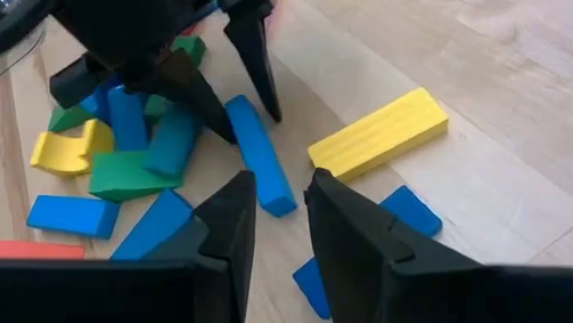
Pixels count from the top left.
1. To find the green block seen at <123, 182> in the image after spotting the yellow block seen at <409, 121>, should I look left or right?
left
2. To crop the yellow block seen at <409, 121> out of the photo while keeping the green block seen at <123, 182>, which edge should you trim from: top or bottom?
top
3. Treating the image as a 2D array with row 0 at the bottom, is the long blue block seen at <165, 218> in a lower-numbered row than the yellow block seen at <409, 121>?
yes
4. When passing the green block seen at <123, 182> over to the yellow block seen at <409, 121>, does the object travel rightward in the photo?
yes
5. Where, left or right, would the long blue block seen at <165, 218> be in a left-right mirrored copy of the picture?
right
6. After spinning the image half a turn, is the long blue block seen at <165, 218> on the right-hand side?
yes
